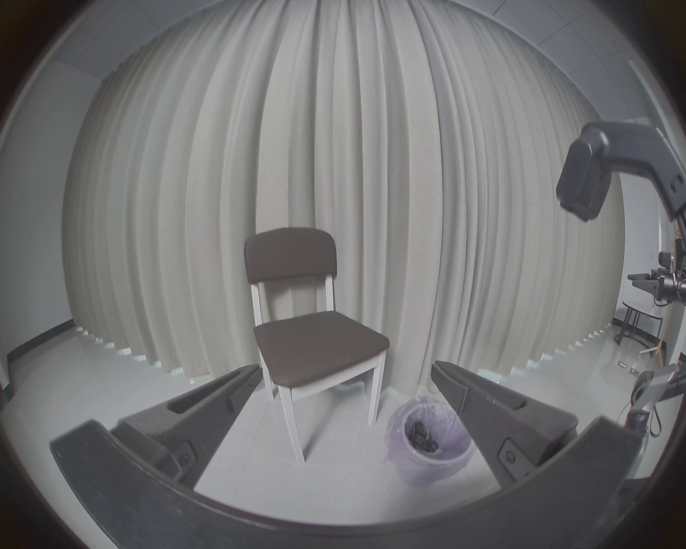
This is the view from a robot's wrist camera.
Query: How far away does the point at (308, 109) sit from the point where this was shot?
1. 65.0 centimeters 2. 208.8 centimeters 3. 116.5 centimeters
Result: 1
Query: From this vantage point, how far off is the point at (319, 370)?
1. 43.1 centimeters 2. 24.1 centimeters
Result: 1
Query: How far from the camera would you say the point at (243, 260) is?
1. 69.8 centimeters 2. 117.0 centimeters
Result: 1
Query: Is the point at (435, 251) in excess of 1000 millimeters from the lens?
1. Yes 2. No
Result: 2
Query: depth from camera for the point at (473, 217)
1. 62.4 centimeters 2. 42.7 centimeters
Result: 1
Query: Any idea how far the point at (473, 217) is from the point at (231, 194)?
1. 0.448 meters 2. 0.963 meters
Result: 2
